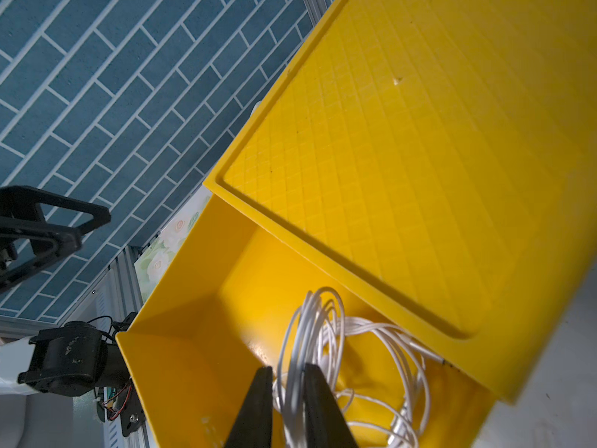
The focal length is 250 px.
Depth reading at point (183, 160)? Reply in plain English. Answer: That's 618 mm.
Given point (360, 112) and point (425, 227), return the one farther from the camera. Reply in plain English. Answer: Point (360, 112) lies farther out.
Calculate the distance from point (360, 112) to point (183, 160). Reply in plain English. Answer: Just about 582 mm.
